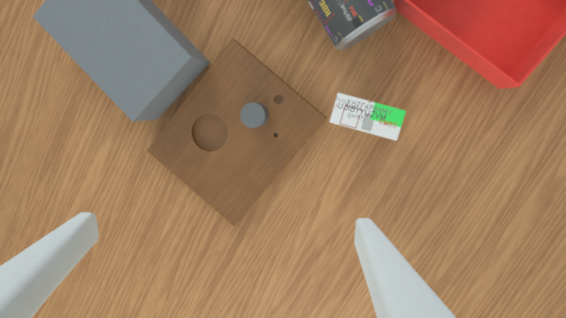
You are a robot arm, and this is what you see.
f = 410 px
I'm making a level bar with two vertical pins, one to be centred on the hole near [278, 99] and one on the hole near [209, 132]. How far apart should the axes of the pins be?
8.6 cm
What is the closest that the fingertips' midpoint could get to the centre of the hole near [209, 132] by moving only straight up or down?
11.1 cm
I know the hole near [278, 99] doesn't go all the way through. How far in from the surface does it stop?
0.4 cm
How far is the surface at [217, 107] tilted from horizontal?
0°
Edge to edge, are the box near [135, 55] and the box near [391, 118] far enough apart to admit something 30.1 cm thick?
no
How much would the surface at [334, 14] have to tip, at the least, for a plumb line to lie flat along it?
52°
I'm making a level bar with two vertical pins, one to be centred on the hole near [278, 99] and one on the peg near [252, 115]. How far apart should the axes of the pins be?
2.9 cm
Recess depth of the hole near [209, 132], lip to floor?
0.7 cm
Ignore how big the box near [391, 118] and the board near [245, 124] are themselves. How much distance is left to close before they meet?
0.7 cm
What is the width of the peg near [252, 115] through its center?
2.6 cm
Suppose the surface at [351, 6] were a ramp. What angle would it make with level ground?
8°
